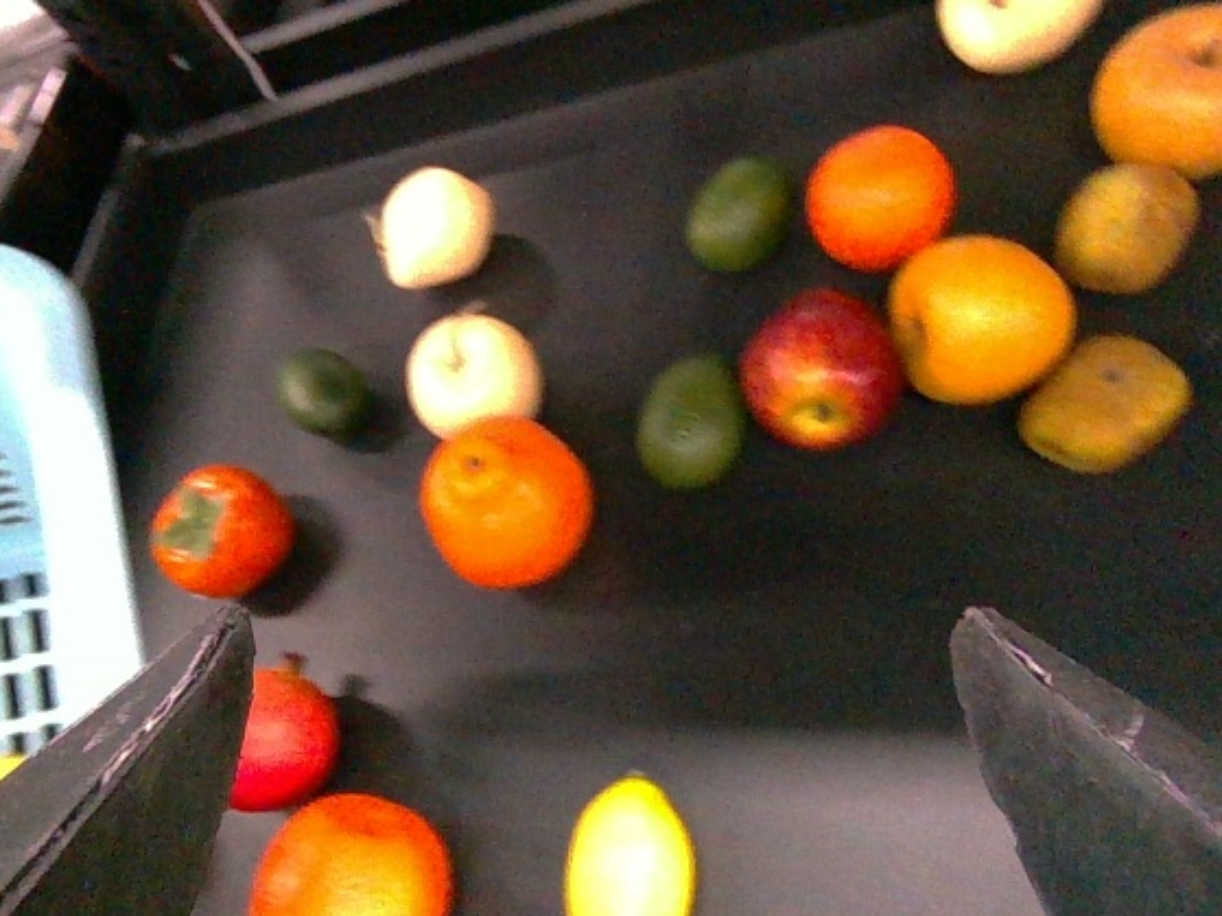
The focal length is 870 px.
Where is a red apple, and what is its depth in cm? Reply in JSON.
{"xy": [820, 363], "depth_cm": 44.0}
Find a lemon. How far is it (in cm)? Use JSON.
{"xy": [632, 862], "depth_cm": 38.0}
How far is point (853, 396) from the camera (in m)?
0.436
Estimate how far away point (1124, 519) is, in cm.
40.3
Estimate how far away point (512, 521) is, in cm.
46.0
